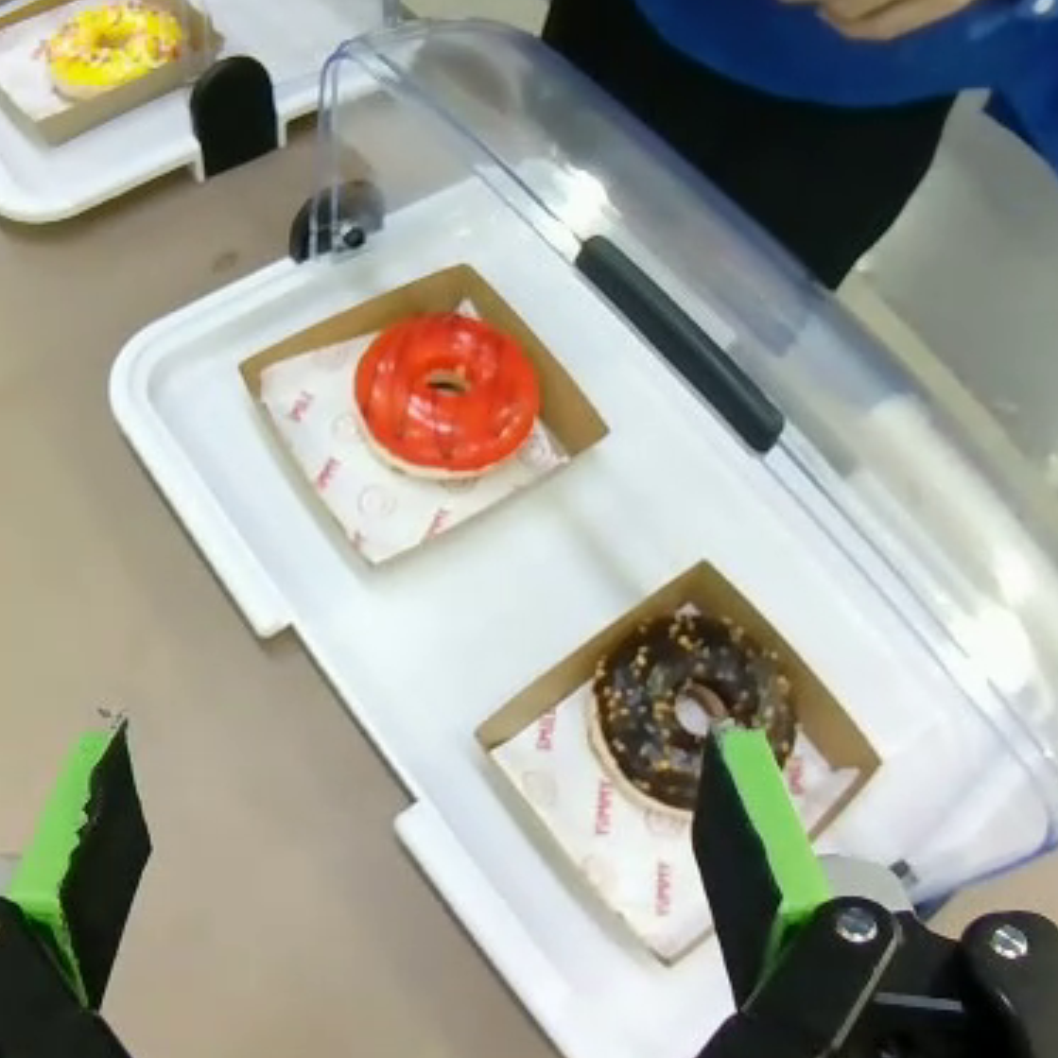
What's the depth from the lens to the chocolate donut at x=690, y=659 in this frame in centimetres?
43.7 cm.
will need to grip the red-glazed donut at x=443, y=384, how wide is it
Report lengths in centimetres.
9.0 cm.
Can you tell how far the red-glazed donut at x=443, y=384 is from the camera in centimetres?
51.8 cm.
